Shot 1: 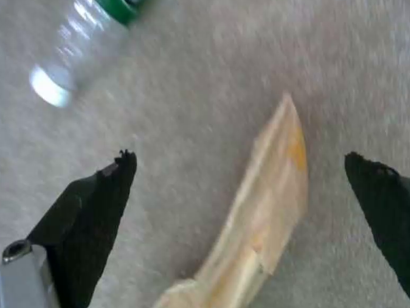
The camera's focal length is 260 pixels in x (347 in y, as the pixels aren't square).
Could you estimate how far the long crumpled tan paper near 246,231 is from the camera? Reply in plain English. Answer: Along the camera's viewing axis, the long crumpled tan paper near 246,231 is 20 centimeters out.
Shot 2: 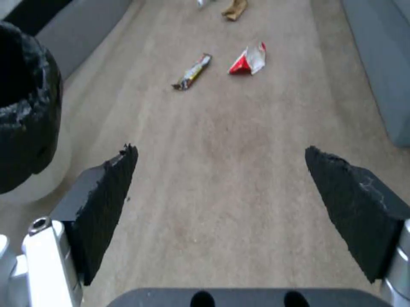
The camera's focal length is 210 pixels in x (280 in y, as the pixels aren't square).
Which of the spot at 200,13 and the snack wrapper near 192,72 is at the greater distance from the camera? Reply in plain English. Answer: Comparing the snack wrapper near 192,72 and the spot at 200,13, the more distant object is the spot at 200,13.
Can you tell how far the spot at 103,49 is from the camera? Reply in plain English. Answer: Relative to the camera, the spot at 103,49 sits at a depth of 112 centimeters.
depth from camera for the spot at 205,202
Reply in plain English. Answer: The picture puts the spot at 205,202 at a depth of 53 centimeters.
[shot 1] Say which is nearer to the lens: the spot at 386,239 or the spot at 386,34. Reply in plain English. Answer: Between the spot at 386,239 and the spot at 386,34, the one more in the foreground is the spot at 386,239.
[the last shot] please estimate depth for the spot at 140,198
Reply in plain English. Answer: In camera coordinates, the spot at 140,198 has a depth of 58 centimeters.
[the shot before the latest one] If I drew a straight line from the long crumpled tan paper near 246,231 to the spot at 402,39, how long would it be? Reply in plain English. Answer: The vector from the long crumpled tan paper near 246,231 to the spot at 402,39 has a length of 17 centimeters.
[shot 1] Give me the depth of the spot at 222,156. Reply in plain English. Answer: The z-distance from the camera to the spot at 222,156 is 24 centimeters.
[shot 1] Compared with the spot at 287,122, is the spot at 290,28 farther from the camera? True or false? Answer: True
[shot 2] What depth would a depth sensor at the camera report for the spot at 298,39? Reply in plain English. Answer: By my estimate, the spot at 298,39 is 80 centimeters from the camera.
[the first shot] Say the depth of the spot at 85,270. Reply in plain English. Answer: The camera is separated from the spot at 85,270 by 8 centimeters.
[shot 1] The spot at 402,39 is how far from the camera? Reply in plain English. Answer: The camera depth at the spot at 402,39 is 20 centimeters.
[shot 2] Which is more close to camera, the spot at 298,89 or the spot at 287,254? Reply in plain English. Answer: Looking at the spot at 298,89 and the spot at 287,254, what sits nearer the lens is the spot at 287,254.
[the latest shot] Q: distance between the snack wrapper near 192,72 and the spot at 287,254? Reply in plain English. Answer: The Euclidean distance from the snack wrapper near 192,72 to the spot at 287,254 measures 59 centimeters.
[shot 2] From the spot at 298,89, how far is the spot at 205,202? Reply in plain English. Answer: The direct distance between the spot at 298,89 and the spot at 205,202 works out to 41 centimeters.
